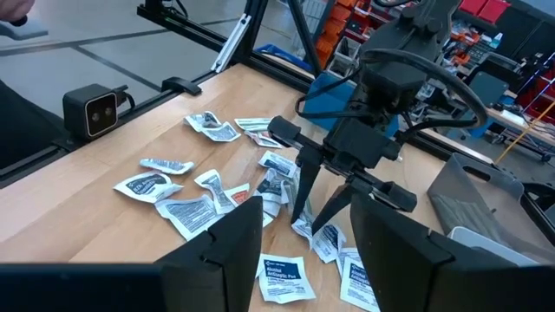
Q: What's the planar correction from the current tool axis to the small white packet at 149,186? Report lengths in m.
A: 0.143 m left and 0.073 m down
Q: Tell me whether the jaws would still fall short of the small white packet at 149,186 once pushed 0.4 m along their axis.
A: no
